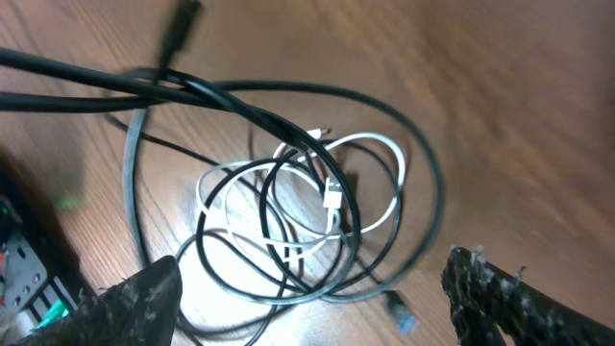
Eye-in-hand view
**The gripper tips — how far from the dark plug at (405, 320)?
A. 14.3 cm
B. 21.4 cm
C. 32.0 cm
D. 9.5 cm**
B

